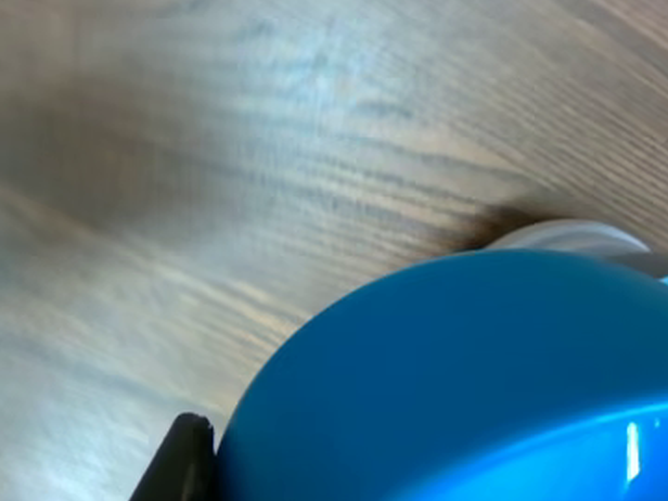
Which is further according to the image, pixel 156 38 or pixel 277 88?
pixel 277 88

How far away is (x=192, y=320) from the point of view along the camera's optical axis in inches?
12.29

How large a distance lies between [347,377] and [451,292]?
0.019m

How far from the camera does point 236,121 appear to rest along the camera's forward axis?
0.291m

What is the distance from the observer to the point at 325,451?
6.6 cm

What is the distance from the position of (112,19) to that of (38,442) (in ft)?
0.728

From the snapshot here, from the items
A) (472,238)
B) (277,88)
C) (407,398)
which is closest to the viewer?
(407,398)

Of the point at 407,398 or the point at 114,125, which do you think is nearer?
the point at 407,398

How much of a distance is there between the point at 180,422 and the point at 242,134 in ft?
0.732

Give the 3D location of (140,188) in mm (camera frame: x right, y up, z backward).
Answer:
(-95, 30, -285)

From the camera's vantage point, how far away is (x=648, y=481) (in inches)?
4.29

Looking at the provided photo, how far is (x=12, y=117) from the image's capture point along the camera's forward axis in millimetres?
258

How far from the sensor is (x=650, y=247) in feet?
1.270

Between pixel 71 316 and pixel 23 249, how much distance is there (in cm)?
4.2

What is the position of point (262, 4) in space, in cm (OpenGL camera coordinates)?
(-3.4, 11.6, -28.0)

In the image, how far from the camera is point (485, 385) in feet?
0.216

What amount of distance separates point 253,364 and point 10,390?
12.9cm

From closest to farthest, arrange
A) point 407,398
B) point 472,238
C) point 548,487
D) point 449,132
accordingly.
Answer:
point 407,398
point 548,487
point 449,132
point 472,238

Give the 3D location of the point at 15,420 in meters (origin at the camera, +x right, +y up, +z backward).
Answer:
(-0.168, -0.090, -0.298)

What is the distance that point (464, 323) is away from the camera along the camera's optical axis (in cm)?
7.6

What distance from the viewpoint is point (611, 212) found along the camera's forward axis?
1.222ft

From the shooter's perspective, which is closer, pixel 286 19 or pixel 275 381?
pixel 275 381

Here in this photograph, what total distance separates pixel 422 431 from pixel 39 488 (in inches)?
12.73
